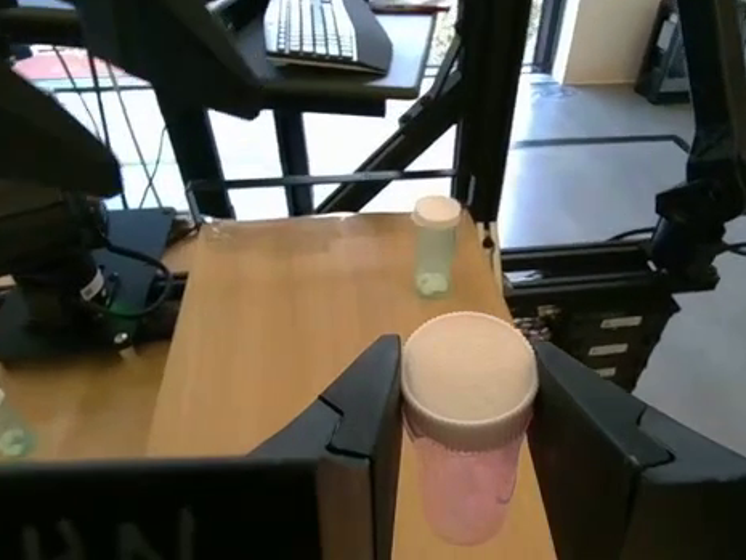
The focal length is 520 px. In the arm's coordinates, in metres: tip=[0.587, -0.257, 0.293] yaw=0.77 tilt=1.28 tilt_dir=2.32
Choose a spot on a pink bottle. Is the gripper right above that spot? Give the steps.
Pink bottle: at (469, 357)
Going straight down, the gripper lands at: (473, 366)
Offset right in the picture ≈ -0.002 m
Offset up in the picture ≈ -0.004 m
Picture right, in the arm's axes = (cos(yaw), sin(yaw)) = (cos(0.77), sin(0.77)) = (0.718, 0.696)
Picture up, in the arm's axes = (-sin(yaw), cos(yaw)) = (-0.696, 0.718)
Move = offset right × picture right + offset up × picture up = -0.002 × (0.718, 0.696) + (-0.004) × (-0.696, 0.718) = (0.001, -0.004) m
Target = tip + move = (0.587, -0.257) + (0.001, -0.004) = (0.588, -0.261) m
Distance to move = √(0.001² + (-0.004)²) = 0.004 m
Lined up (within 0.02 m)? 0.004 < 0.02, so yes
